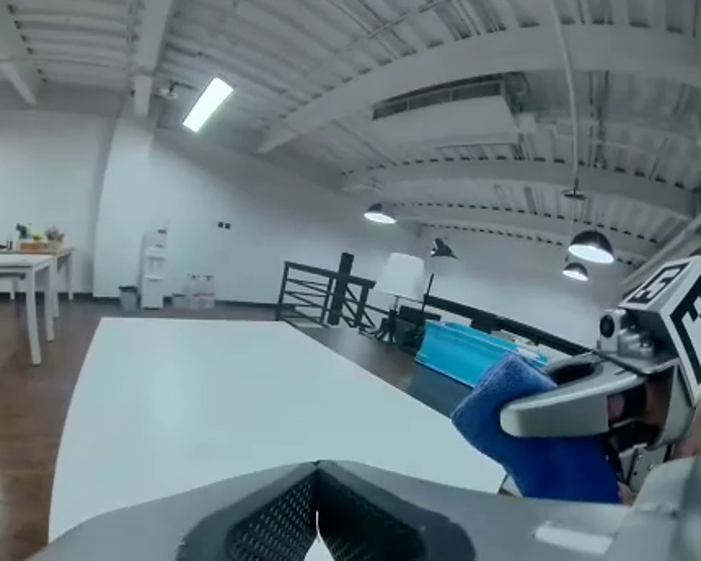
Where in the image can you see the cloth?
(563, 467)

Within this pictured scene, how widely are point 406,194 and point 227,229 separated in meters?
3.49

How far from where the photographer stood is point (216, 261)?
3570 millimetres

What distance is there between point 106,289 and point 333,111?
3629mm

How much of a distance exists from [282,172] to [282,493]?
4.66 meters

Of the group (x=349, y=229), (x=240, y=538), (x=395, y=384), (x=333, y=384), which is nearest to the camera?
(x=240, y=538)

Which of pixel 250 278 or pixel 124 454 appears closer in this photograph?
pixel 124 454

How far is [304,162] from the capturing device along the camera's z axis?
434.3 centimetres

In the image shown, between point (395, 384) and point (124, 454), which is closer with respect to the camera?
point (124, 454)

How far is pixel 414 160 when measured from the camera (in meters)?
3.82

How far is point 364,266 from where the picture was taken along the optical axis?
17.526 feet

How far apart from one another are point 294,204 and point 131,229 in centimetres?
265.2

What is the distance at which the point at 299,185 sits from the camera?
435.2cm

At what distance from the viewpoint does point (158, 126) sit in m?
2.72

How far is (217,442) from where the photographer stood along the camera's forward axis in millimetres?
223

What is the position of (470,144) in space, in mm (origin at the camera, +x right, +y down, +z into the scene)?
(1319, -1511, 2551)

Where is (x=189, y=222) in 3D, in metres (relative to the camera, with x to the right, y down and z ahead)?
(-2.329, -0.953, 3.220)

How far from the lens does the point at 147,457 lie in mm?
160
